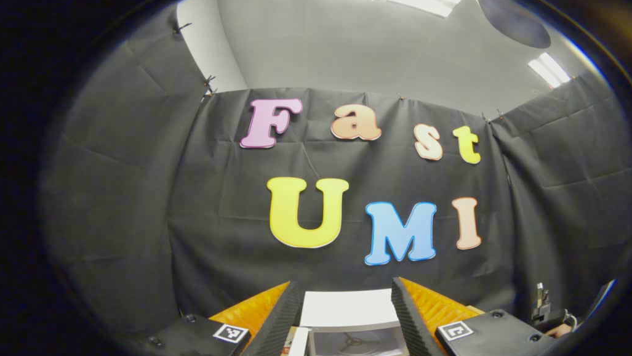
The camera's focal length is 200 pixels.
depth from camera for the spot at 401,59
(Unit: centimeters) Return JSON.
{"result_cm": 167.3}
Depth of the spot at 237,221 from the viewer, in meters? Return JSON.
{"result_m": 0.786}
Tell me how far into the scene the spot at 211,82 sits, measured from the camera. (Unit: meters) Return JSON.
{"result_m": 1.093}
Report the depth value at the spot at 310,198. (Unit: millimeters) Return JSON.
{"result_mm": 853}
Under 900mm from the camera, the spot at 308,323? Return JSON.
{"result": true}
